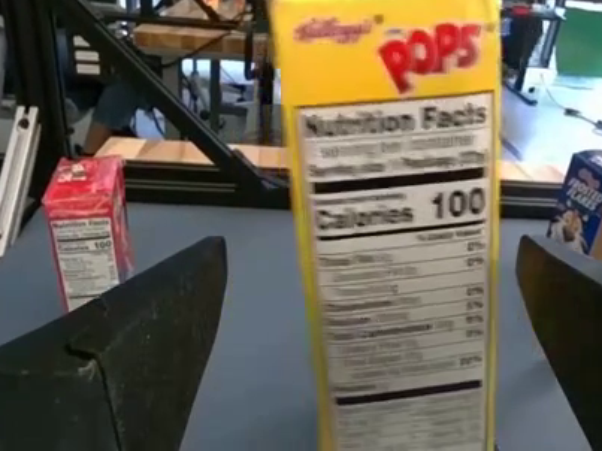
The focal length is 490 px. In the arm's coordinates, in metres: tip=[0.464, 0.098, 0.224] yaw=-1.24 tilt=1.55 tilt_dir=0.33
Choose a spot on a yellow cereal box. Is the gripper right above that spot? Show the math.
Yellow cereal box: at (386, 15)
Spot straight below the gripper: (383, 261)
Error right in the picture: about -0.006 m
Error up in the picture: about -0.005 m, ignoring height (the point only appears above the landing spot because of the viewpoint)
Picture right, in the arm's axes = (cos(yaw), sin(yaw)) = (cos(-1.24), sin(-1.24)) = (0.325, -0.946)
Picture up, in the arm's axes = (-sin(yaw), cos(yaw)) = (0.946, 0.325)
Move = error right * picture right + error up * picture up = -0.006 * (0.325, -0.946) + (-0.005) * (0.946, 0.325) = (-0.007, 0.004) m
Goal = tip + move = (0.464, 0.098) + (-0.007, 0.004) = (0.457, 0.102) m
Length of the move = sqrt((-0.007)^2 + 0.004^2) = 0.008 m
Lined up (within 0.02 m)? 0.008 < 0.02, so yes
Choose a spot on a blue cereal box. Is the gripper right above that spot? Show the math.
Blue cereal box: at (595, 169)
Spot straight below the gripper: (383, 261)
Error right in the picture: about 0.239 m
Error up in the picture: about 0.326 m
Picture right, in the arm's axes = (cos(yaw), sin(yaw)) = (cos(-1.24), sin(-1.24)) = (0.325, -0.946)
Picture up, in the arm's axes = (-sin(yaw), cos(yaw)) = (0.946, 0.325)
Move = error right * picture right + error up * picture up = 0.239 * (0.325, -0.946) + 0.326 * (0.946, 0.325) = (0.386, -0.120) m
Goal = tip + move = (0.464, 0.098) + (0.386, -0.120) = (0.850, -0.022) m
Length of the move = sqrt(0.386^2 + (-0.120)^2) = 0.404 m
Lined up (within 0.02 m)? 0.404 >= 0.02, so no
